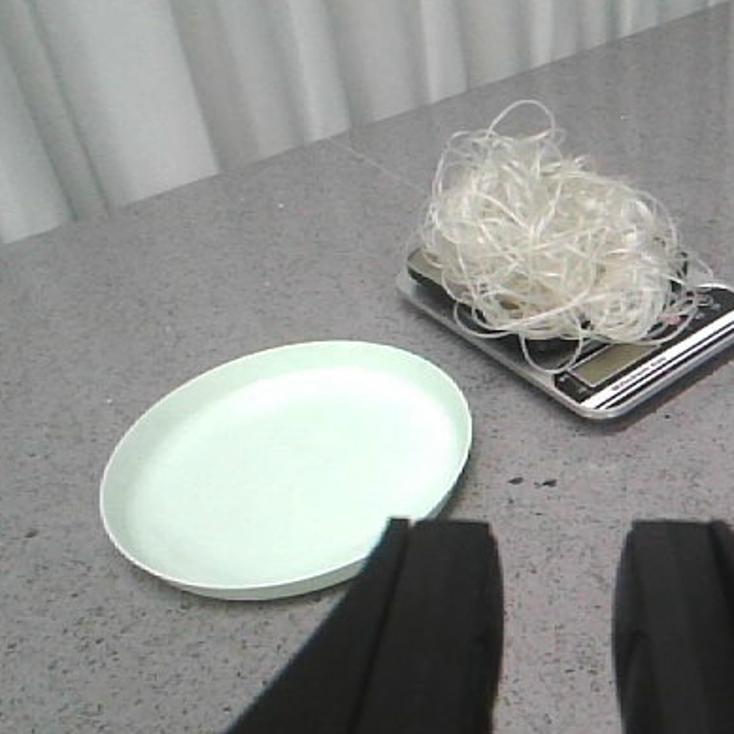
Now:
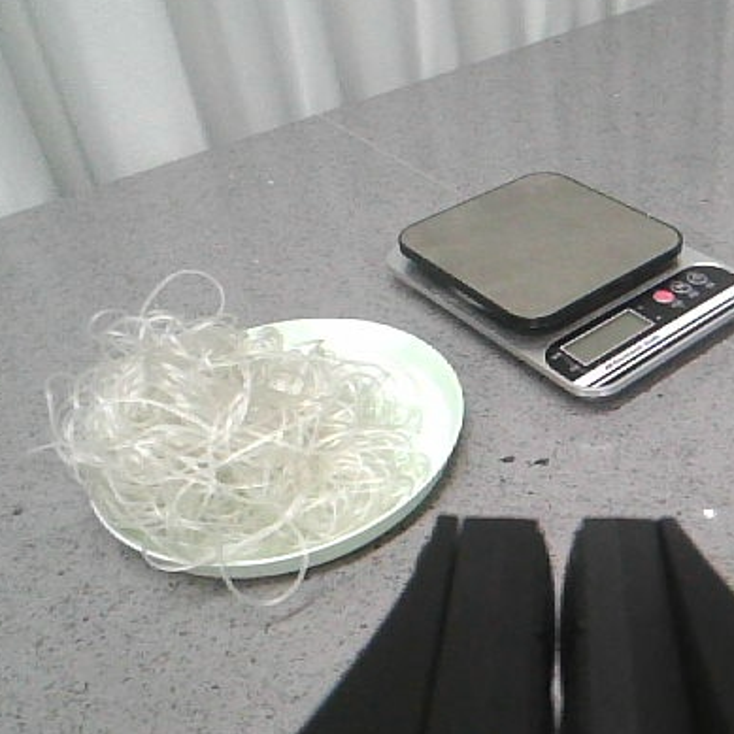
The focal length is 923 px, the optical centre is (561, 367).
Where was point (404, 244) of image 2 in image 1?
[412, 267]
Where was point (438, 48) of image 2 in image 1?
[446, 70]
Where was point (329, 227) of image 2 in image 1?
[338, 249]
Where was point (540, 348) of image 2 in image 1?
[547, 370]
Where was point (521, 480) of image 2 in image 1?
[529, 501]
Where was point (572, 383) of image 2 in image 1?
[579, 405]
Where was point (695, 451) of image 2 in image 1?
[701, 472]
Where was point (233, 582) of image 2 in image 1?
[244, 603]
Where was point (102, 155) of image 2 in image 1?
[115, 179]
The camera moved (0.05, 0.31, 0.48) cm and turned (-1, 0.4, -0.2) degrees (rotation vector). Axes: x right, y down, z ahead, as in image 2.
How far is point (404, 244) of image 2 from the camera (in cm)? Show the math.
Same point in image 1: (412, 267)
Lens distortion: small
Corrected for the turn = (412, 267) rotated by (1, -0.4, 0.2) degrees = (405, 250)
Disparity in y = 250 - 244 = 6 px, too small to triangulate
Depth by eye ≈ 57.1 cm
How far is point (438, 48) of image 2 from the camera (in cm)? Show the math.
Same point in image 1: (446, 70)
Lens distortion: small
Corrected for the turn = (446, 70) rotated by (1, -0.4, 0.2) degrees = (440, 51)
Disparity in y = 51 - 48 = 3 px, too small to triangulate
Depth by eye ≈ 90.3 cm
